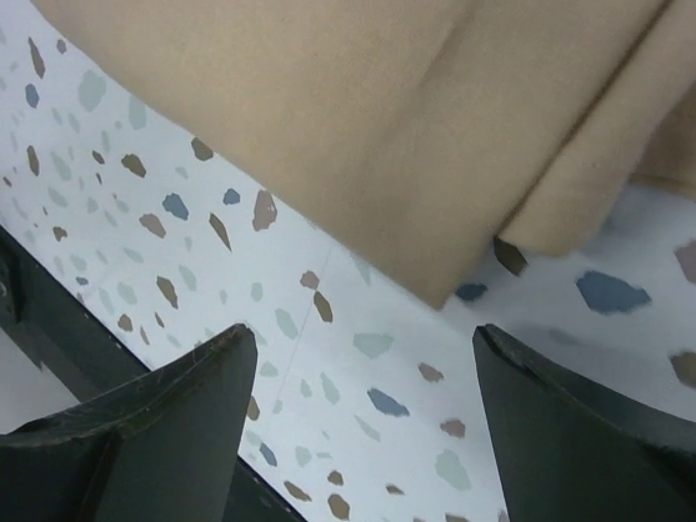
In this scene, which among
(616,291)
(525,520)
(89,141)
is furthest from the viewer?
(89,141)

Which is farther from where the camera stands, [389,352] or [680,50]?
[389,352]

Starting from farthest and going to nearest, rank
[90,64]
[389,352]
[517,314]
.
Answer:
1. [90,64]
2. [389,352]
3. [517,314]

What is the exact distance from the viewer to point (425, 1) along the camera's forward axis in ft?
0.340

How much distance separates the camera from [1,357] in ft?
1.646

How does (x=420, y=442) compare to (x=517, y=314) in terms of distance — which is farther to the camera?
(x=420, y=442)

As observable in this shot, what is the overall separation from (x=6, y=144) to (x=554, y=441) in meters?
0.365

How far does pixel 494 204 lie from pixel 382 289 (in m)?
0.073

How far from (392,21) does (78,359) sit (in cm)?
37.2

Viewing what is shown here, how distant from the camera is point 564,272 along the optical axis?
13.8 cm

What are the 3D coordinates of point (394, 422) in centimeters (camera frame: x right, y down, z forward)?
(1.9, 6.8, 20.4)

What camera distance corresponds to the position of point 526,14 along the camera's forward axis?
96 millimetres

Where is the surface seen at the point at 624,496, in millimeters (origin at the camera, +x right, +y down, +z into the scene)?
(36, 30, 61)

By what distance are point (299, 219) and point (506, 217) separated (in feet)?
0.313

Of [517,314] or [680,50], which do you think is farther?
[517,314]

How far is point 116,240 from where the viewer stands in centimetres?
28.5

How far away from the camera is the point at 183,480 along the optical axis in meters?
0.092

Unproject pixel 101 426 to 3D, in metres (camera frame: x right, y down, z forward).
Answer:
(-0.036, 0.024, 0.072)

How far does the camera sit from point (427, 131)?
0.116 meters

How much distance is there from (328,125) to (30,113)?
243mm

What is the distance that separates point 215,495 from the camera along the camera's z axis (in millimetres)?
111

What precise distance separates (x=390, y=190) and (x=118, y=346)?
27.7 centimetres

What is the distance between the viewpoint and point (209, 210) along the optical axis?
22.4cm
